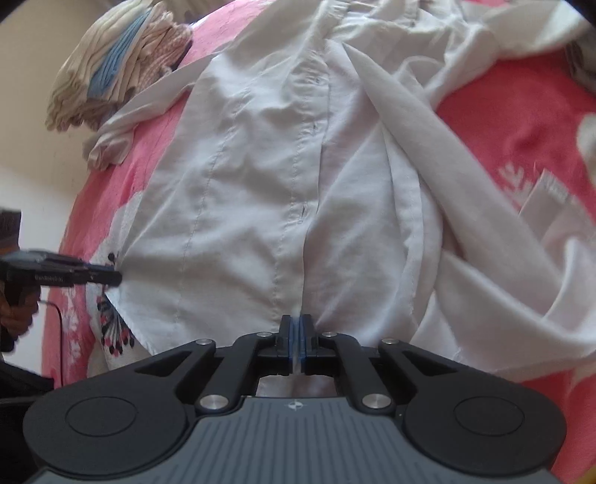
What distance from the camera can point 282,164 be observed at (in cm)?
22.1

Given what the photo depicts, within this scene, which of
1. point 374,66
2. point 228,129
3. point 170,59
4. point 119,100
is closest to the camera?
point 374,66

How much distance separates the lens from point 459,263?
13.8 cm

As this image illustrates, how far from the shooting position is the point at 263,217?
0.213m

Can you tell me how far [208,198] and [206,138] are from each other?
92mm

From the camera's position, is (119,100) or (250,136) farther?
(119,100)

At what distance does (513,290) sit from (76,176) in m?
1.593

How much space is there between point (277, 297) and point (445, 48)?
28.1cm

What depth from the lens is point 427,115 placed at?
0.143 meters

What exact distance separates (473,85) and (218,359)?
28.2 cm

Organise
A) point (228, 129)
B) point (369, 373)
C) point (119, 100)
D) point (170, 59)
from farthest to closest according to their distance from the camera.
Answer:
point (170, 59), point (119, 100), point (228, 129), point (369, 373)

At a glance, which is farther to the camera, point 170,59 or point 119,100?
point 170,59

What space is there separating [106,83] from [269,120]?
1.298 ft

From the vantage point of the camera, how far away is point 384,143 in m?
0.185

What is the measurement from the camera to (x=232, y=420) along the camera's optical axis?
0.170 feet

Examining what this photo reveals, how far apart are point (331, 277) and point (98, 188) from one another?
1.486 ft

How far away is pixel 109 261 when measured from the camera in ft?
0.967

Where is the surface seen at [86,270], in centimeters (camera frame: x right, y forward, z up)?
(-22.4, 23.6, -1.5)

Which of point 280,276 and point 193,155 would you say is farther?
point 193,155

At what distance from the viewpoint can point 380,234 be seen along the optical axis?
164mm

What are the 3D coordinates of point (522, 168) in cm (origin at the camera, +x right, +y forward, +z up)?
(16.3, 14.3, 6.3)

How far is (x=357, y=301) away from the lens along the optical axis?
0.517ft

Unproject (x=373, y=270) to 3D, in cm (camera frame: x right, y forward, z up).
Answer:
(4.6, 15.9, -0.9)
